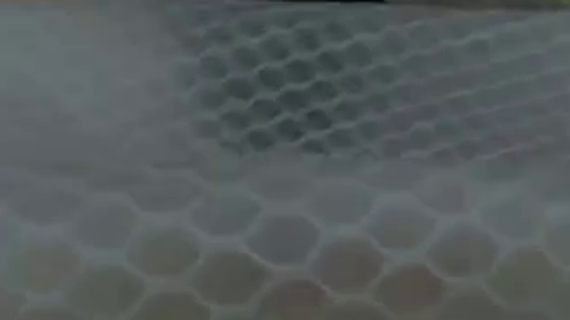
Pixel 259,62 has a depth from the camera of 9.9 cm.
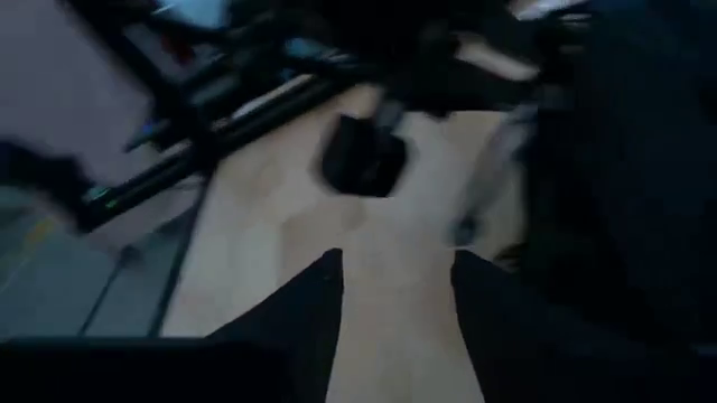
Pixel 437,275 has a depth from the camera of 23.3 cm.
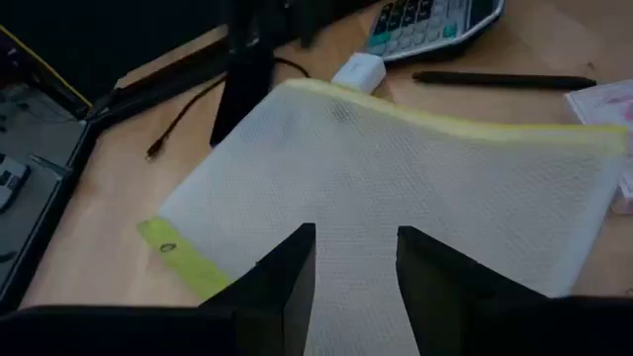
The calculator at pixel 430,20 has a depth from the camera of 33.6 cm.
